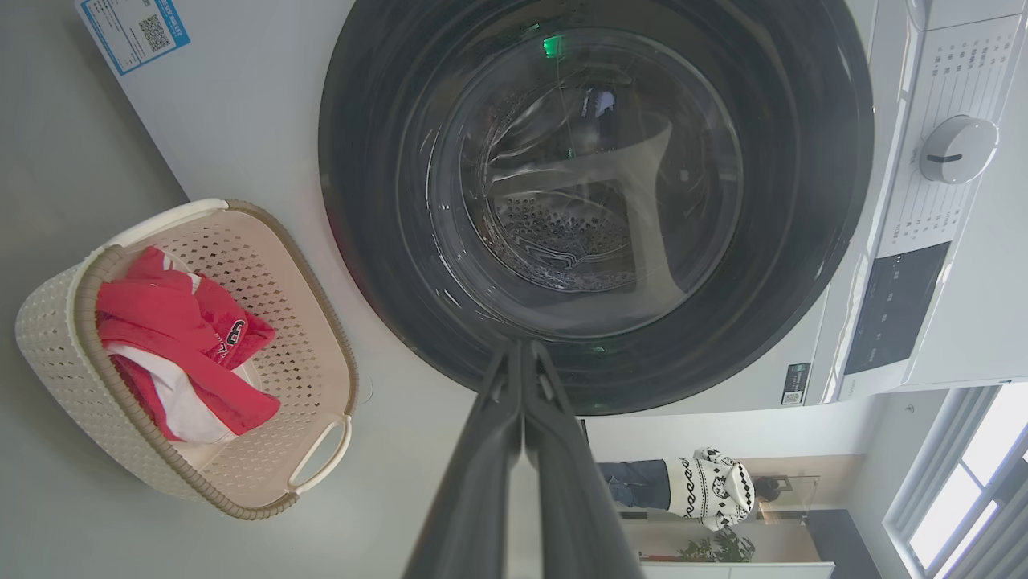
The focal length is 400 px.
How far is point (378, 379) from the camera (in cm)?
51.5
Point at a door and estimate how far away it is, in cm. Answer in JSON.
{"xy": [385, 266], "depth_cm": 37.8}
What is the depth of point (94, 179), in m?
0.345
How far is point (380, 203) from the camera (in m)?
0.351
